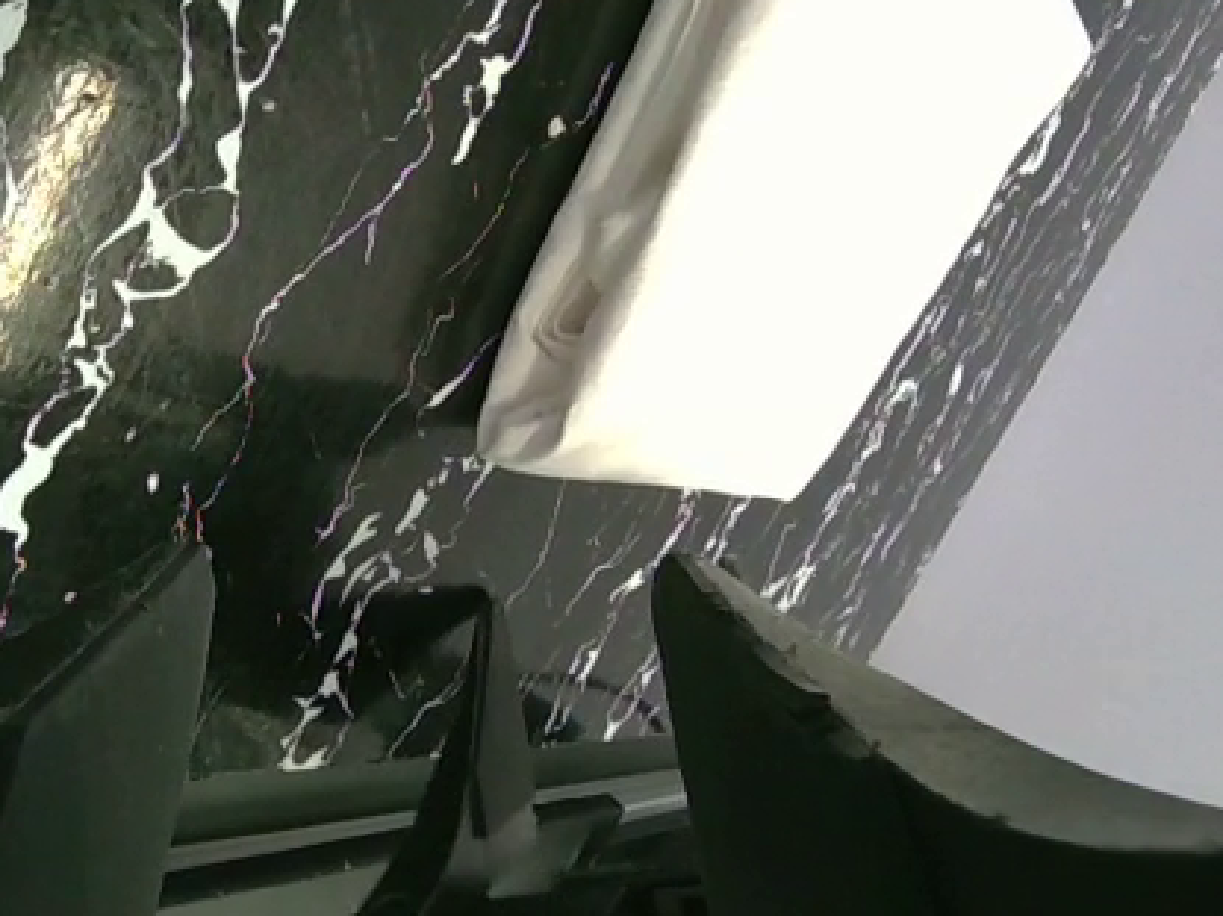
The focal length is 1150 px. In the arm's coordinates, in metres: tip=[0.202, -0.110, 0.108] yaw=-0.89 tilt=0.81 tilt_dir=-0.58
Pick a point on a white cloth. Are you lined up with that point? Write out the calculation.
White cloth: pixel (864, 36)
Where the gripper would land if it went straight down: (42, 279)
Error right in the picture: about 0.230 m
Error up in the picture: about 0.001 m
Picture right, in the arm's axes = (cos(yaw), sin(yaw)) = (cos(-0.89), sin(-0.89)) = (0.629, -0.777)
Picture up, in the arm's axes = (-sin(yaw), cos(yaw)) = (0.777, 0.629)
Move = error right * picture right + error up * picture up = 0.230 * (0.629, -0.777) + 0.001 * (0.777, 0.629) = (0.145, -0.178) m
Target = tip + move = (0.202, -0.110) + (0.145, -0.178) = (0.347, -0.288) m
Distance to move = sqrt(0.145^2 + (-0.178)^2) = 0.230 m
Lined up (within 0.02 m)? 0.230 >= 0.02, so no
